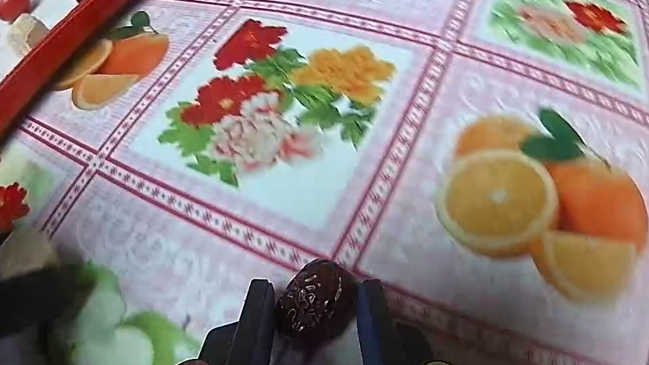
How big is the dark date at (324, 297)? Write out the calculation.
Physical size ≈ 2.7 cm
Edges: (290, 340), (346, 270)
Apparent size = √((346 - 290)² + (340 - 270)²) = 90 px
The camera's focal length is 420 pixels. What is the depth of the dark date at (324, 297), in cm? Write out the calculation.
Depth = focal length · physical size / apparent size = 420 · 2.7 / 90 = 12.6 cm
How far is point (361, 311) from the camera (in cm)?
10.9
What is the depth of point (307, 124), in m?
0.17
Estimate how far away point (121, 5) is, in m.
0.23
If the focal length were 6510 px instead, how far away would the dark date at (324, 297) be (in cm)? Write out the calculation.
Depth = focal length · physical size / apparent size = 6510 · 2.7 / 90 = 195.3 cm
